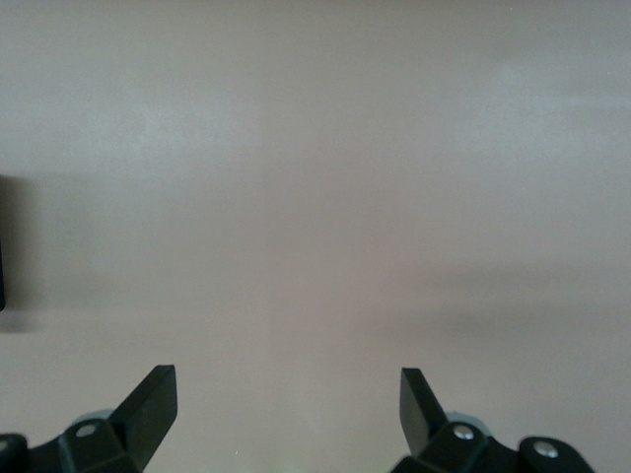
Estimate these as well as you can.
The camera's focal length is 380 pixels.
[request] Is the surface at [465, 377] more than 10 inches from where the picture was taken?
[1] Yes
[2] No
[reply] 1
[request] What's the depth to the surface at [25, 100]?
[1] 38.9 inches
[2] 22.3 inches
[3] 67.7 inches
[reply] 2
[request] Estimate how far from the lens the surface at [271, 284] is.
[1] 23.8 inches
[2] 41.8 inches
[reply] 1
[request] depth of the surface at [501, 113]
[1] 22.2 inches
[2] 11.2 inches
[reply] 1
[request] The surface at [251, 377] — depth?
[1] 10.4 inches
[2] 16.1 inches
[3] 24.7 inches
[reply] 3
